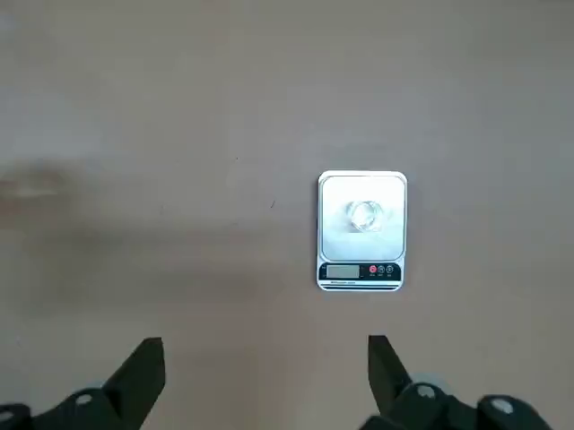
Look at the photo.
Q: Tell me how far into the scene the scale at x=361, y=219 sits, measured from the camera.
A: 0.563 m
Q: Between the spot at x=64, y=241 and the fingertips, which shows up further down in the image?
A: the fingertips
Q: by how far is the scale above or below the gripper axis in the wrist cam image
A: up 0.003 m
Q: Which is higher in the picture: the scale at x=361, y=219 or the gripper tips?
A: the scale at x=361, y=219
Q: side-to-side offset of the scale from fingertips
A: right 0.126 m
